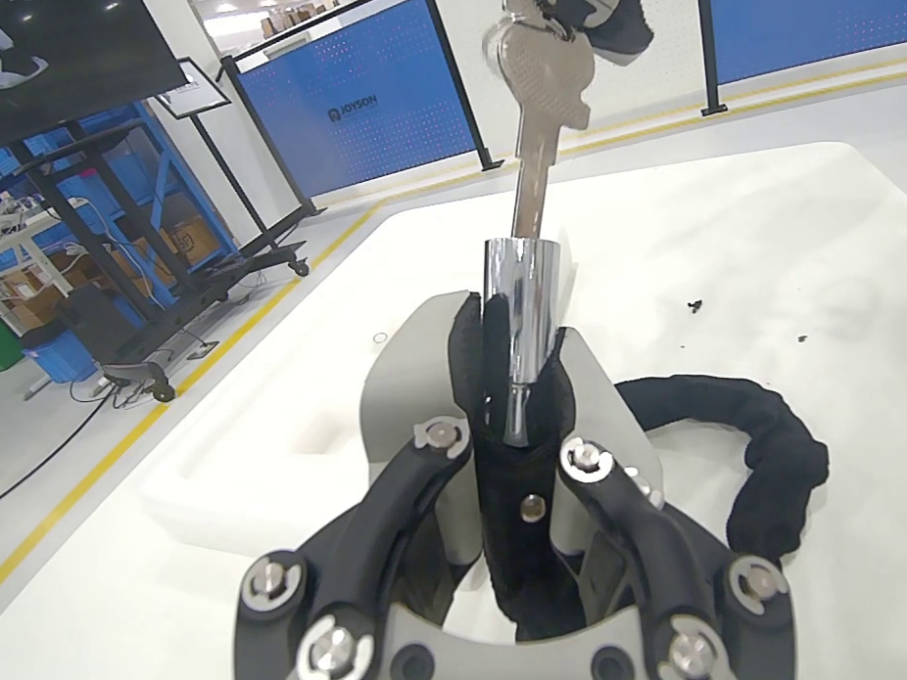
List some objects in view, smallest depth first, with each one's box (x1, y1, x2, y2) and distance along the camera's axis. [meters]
- blue plastic bin: [21, 322, 97, 384]; 2.208 m
- cardboard box: [7, 286, 64, 331]; 2.245 m
- black sign stand: [157, 58, 278, 248]; 2.444 m
- cardboard box: [169, 216, 220, 267]; 2.759 m

